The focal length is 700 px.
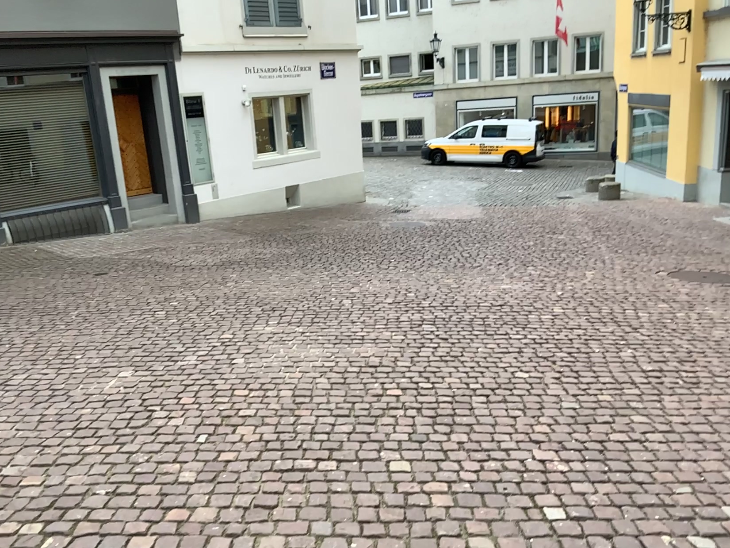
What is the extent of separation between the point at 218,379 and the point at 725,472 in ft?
9.64

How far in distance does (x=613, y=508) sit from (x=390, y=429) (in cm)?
121

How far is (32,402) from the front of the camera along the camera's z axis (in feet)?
13.8

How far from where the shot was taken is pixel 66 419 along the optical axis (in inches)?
153

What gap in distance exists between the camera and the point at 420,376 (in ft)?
14.9

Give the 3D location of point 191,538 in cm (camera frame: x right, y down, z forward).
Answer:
(-66, 101, 264)

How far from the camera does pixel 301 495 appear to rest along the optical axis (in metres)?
2.98

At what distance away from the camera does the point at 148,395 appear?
426cm

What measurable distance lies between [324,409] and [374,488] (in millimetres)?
1009

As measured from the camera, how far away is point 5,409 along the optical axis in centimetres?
410

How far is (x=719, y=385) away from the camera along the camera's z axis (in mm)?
4270

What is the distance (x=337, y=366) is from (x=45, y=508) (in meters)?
2.28

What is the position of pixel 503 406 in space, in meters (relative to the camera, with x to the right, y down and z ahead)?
(0.79, 0.75, 4.01)

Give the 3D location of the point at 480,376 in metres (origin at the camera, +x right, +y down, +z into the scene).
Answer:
(0.74, 0.66, 4.53)

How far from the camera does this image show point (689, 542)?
2614 millimetres

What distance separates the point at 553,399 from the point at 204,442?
199cm

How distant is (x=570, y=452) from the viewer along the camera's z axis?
3388mm
